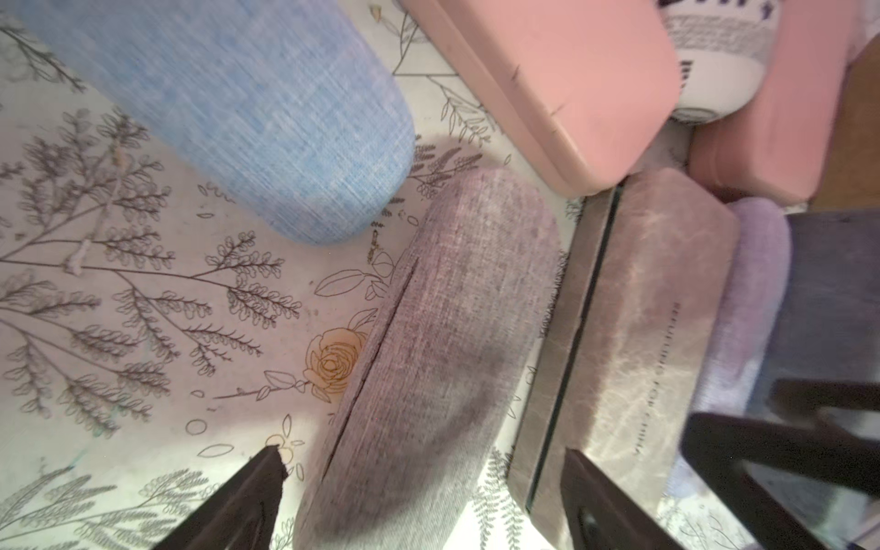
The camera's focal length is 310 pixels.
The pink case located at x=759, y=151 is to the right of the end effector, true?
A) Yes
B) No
A)
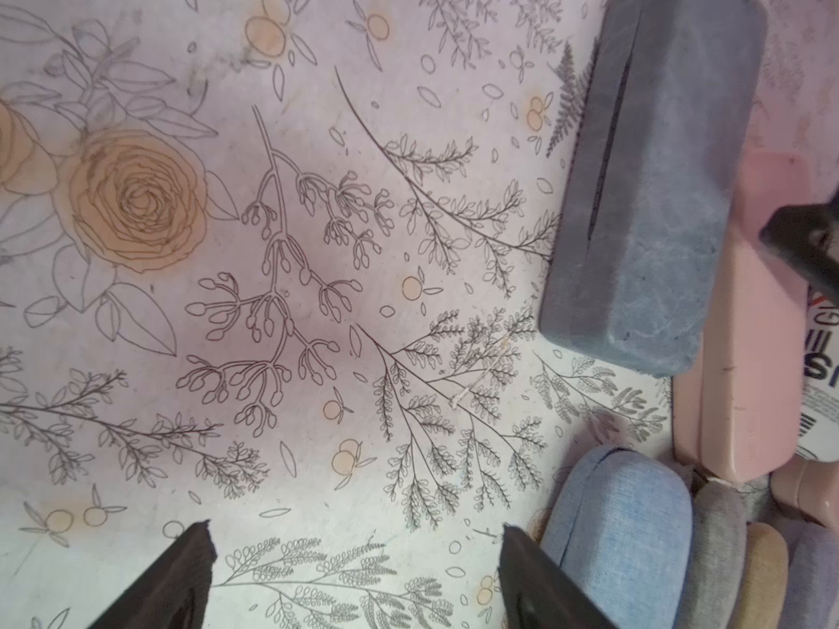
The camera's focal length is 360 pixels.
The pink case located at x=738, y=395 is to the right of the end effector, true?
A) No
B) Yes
B)
